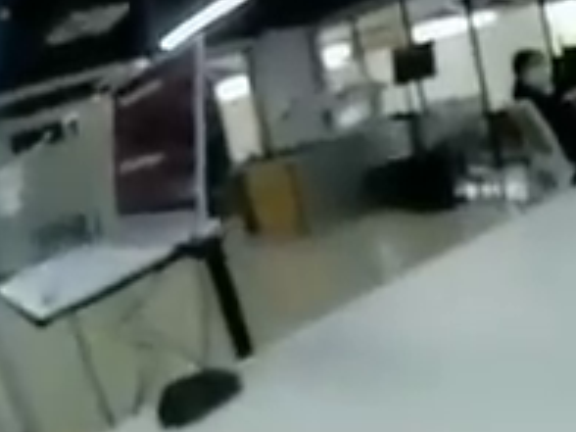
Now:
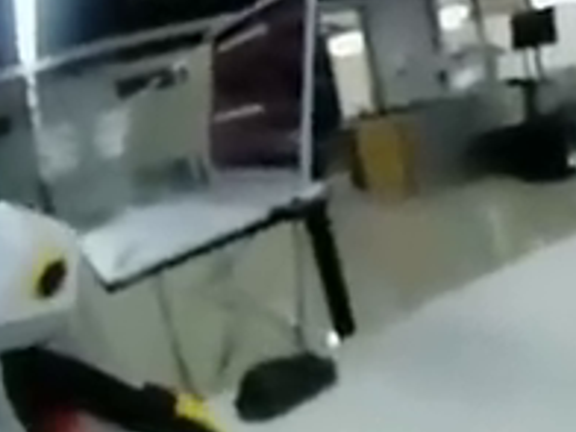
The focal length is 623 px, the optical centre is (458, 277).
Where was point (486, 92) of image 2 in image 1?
[371, 129]
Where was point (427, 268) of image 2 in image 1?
[323, 304]
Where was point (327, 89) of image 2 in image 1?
[217, 134]
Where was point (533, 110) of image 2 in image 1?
[418, 143]
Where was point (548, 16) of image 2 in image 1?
[428, 49]
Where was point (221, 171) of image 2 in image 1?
[124, 219]
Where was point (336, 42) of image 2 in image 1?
[223, 87]
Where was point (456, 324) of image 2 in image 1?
[343, 335]
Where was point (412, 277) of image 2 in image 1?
[307, 305]
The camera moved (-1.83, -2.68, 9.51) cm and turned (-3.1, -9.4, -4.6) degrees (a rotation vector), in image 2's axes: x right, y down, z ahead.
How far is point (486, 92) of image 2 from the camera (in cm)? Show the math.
Match in image 1: (371, 129)
Lens distortion: too large to triangulate
Depth ≈ 516.6 cm
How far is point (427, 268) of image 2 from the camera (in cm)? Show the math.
Match in image 1: (323, 304)
Lens distortion: small
With the camera's turn undone = (323, 304) rotated by (3.1, 9.4, 4.6) degrees = (427, 263)
Parallax in y = 263 - 268 = -5 px, too small to triangulate
Depth ≈ 336.1 cm
